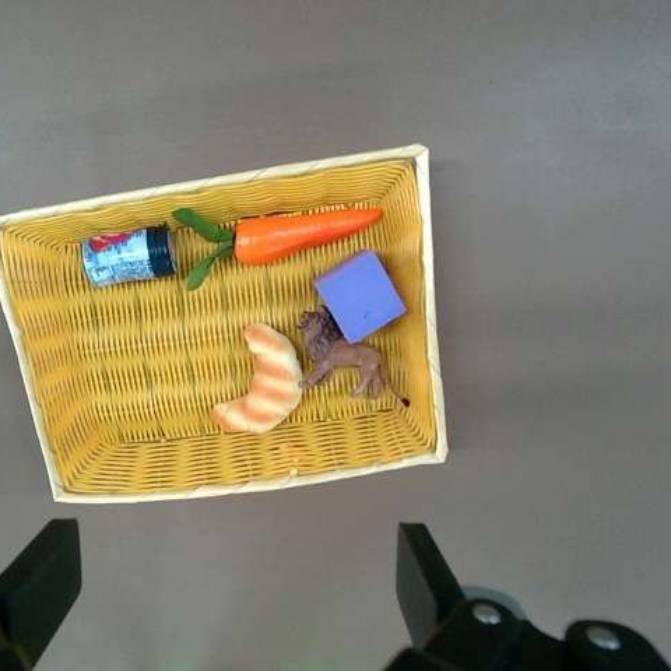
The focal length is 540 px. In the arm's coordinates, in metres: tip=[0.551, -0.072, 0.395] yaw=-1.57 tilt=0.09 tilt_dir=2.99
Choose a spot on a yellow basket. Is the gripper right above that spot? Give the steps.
Yellow basket: at (18, 327)
Going straight down, the gripper lands at: (270, 317)
Gap right in the picture ≈ -0.231 m
Gap up in the picture ≈ 0.002 m
Picture right, in the arm's axes = (cos(yaw), sin(yaw)) = (cos(-1.57), sin(-1.57)) = (0.001, -1.000)
Picture up, in the arm's axes = (-sin(yaw), cos(yaw)) = (1.000, 0.001)
Move = gap right · picture right + gap up · picture up = -0.231 · (0.001, -1.000) + 0.002 · (1.000, 0.001) = (0.002, 0.231) m
Target = tip + move = (0.551, -0.072) + (0.002, 0.231) = (0.553, 0.159) m
Distance to move = √(0.002² + 0.231²) = 0.231 m
Lined up (within 0.02 m)? 0.231 ≥ 0.02, so no
